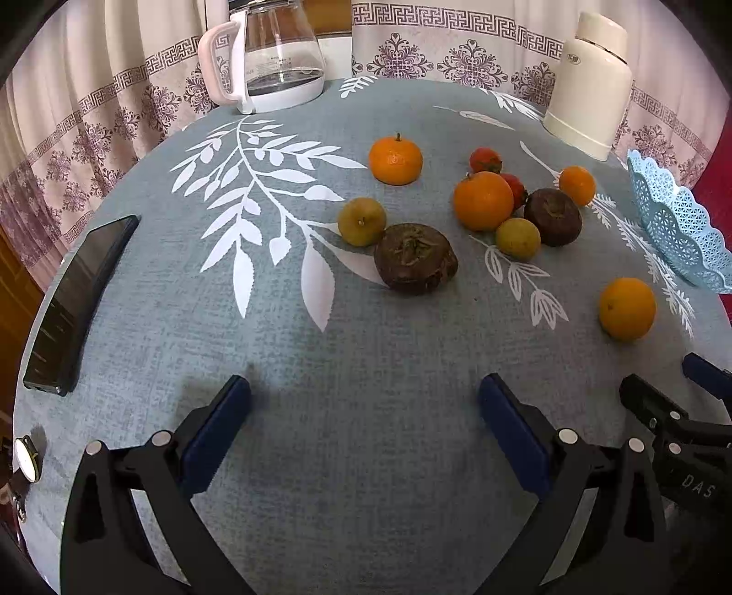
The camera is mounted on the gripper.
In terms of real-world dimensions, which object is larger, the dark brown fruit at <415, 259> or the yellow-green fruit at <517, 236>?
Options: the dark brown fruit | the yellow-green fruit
the dark brown fruit
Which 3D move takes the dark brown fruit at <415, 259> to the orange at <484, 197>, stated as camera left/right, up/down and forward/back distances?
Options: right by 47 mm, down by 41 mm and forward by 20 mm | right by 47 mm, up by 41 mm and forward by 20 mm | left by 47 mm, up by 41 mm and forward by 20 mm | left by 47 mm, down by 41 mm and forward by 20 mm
right by 47 mm, up by 41 mm and forward by 20 mm
